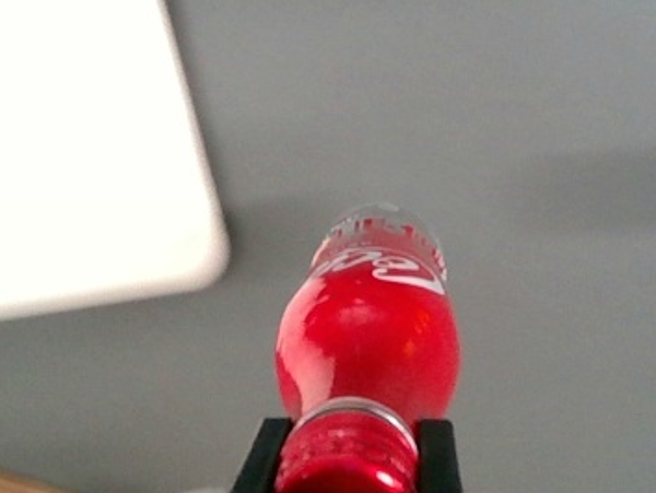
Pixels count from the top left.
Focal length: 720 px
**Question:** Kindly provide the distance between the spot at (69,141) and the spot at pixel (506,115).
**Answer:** Roughly 283 millimetres

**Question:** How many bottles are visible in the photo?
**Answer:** One bottle

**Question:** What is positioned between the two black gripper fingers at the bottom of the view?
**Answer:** The capped neck of a red bottle is between the two black gripper fingers.

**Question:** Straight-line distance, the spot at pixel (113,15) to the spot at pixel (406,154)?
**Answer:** Roughly 200 millimetres

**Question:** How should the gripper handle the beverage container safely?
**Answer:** It should hold the container firmly without squeezing excessively and keep it steady to avoid dropping it.

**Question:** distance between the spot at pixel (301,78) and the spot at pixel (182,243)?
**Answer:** Roughly 139 millimetres

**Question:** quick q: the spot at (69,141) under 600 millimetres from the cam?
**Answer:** Yep

